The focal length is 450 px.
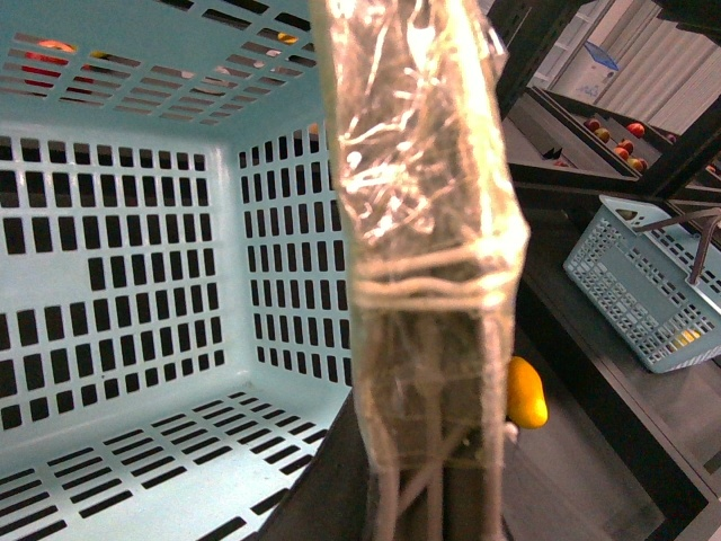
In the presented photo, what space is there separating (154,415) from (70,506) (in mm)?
88

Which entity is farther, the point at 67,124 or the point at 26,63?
the point at 67,124

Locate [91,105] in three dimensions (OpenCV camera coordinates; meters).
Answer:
(-0.156, -0.099, 0.258)

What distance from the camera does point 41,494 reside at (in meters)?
0.24

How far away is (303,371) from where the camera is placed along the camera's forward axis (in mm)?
331

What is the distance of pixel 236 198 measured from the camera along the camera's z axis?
34.4cm

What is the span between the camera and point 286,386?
1.097 ft

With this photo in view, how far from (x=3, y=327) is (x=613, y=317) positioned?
3.343ft

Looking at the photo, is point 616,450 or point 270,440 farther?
point 616,450

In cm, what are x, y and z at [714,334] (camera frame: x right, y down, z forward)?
(64.0, 10.5, 80.5)

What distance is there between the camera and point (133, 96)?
26.3cm

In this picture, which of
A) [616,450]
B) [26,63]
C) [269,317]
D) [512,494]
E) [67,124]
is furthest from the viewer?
[616,450]

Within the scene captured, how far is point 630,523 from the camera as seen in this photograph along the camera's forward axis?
0.64 meters

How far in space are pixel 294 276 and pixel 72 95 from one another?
0.17 m

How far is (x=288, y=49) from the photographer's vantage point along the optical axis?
227 mm

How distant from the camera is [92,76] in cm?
23.0

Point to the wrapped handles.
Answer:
(428, 283)

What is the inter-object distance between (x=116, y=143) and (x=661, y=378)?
1004 millimetres
